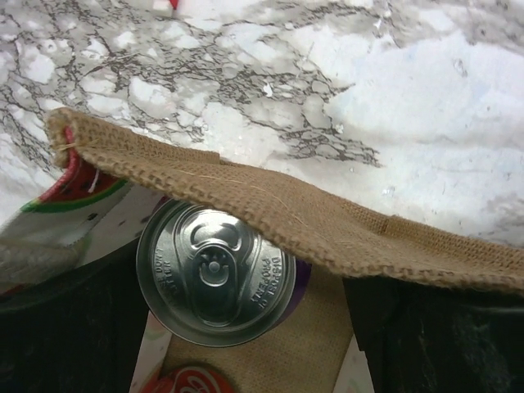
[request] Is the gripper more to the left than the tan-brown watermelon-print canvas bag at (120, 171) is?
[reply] no
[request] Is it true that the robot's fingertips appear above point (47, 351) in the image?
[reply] yes
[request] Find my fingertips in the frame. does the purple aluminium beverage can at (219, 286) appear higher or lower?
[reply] lower
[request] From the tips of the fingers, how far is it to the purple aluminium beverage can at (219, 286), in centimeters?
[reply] 4.5
